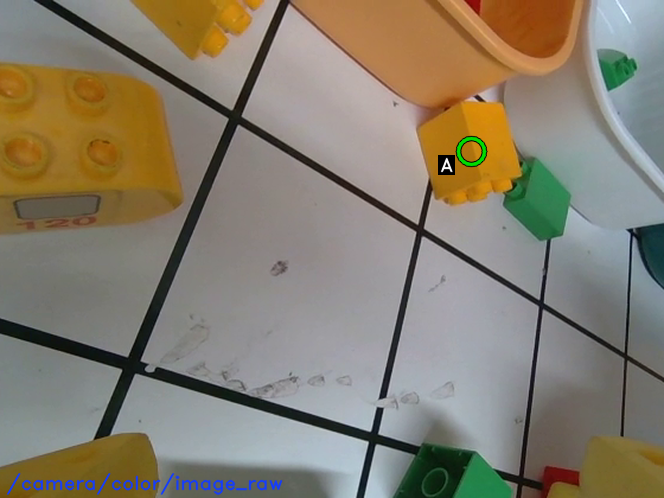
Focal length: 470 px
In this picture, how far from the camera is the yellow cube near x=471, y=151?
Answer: 8.5 in.
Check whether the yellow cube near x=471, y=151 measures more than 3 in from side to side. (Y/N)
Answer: N
